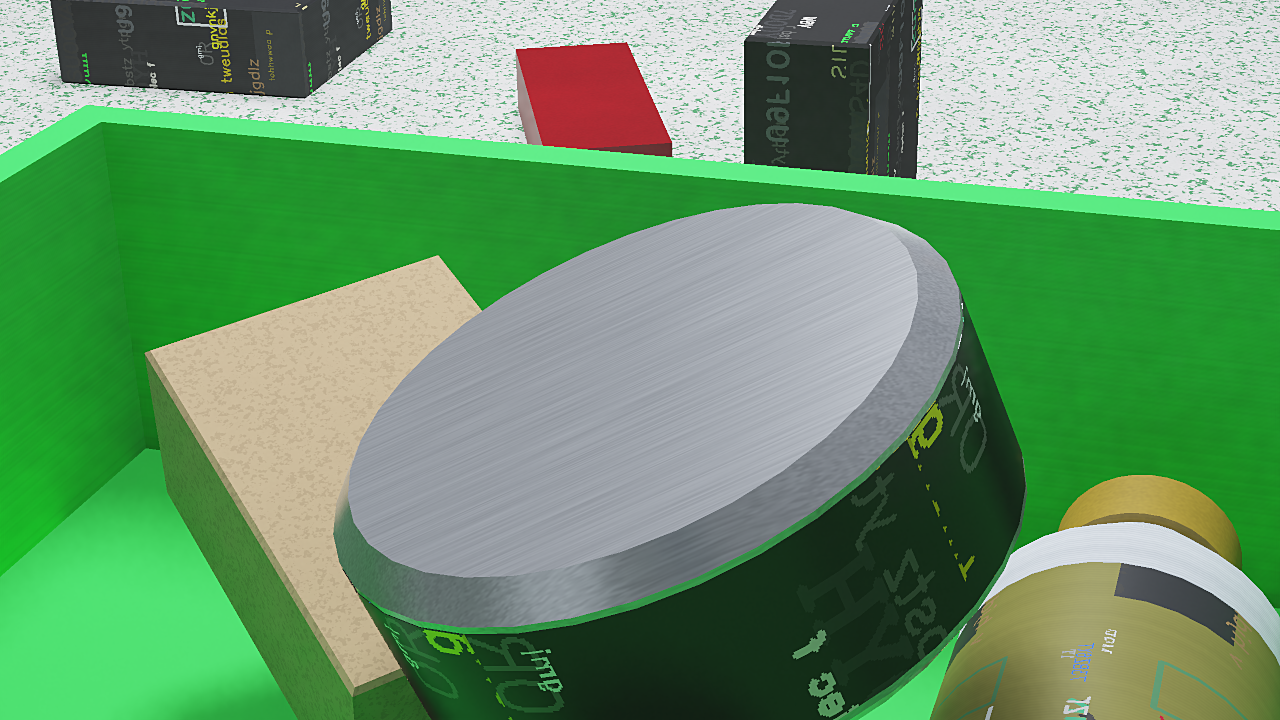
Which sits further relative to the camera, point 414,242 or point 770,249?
point 414,242

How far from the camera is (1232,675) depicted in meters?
0.28

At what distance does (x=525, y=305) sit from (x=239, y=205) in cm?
13.5

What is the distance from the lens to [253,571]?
12.53 inches

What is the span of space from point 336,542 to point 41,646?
5.17 inches

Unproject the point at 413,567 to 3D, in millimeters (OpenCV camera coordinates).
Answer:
(-26, 24, 247)

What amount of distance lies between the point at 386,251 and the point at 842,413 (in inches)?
7.23

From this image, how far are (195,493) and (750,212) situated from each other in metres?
0.11

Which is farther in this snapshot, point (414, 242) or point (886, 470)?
point (414, 242)

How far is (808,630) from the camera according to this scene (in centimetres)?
23.6

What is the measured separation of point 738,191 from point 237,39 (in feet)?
1.06

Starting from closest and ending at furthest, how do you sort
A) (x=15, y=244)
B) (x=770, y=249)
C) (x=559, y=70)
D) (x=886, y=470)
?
(x=886, y=470) → (x=770, y=249) → (x=15, y=244) → (x=559, y=70)

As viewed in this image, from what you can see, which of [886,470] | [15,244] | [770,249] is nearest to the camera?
[886,470]

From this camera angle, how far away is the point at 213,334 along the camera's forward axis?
34.0 cm

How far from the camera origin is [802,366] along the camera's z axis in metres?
0.25

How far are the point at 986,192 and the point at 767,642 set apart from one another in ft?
0.50

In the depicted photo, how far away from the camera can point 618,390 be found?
0.861ft

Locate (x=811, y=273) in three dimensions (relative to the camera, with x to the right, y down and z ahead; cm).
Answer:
(2.2, -1.1, 26.8)

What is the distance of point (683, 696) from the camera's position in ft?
0.78

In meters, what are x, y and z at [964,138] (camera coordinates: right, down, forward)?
(0.095, -0.065, 0.617)

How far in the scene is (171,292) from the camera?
0.42 meters

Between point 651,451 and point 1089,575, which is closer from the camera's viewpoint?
point 651,451

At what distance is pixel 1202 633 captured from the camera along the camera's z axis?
28.5cm
